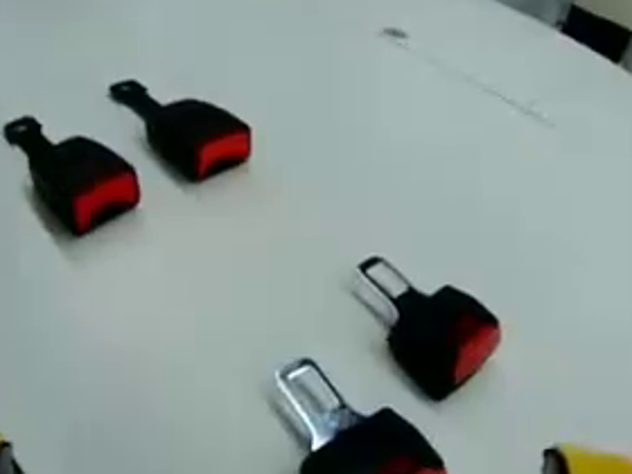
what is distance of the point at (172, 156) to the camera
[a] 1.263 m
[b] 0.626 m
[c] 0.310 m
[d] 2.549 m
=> [c]
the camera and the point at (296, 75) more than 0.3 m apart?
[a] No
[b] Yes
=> [b]
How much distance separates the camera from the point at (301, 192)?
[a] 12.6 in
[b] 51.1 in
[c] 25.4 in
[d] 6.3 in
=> [a]
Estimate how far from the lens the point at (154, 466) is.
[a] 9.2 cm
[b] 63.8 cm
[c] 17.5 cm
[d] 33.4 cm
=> [c]
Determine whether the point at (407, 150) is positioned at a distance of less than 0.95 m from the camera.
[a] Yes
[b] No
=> [a]
